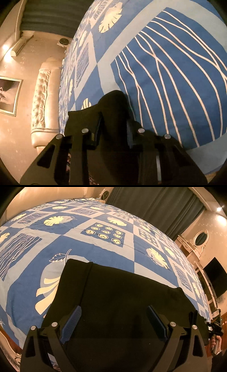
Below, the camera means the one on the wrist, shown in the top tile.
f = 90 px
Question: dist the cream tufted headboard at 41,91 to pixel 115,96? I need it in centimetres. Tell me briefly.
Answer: Somewhere around 173.1 centimeters.

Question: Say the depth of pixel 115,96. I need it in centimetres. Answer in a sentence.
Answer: It's 11.9 centimeters away.

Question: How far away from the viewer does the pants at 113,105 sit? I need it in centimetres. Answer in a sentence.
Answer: Its depth is about 11.1 centimeters.

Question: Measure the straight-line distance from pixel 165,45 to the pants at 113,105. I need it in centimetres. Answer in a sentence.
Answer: That's roughly 9.8 centimeters.

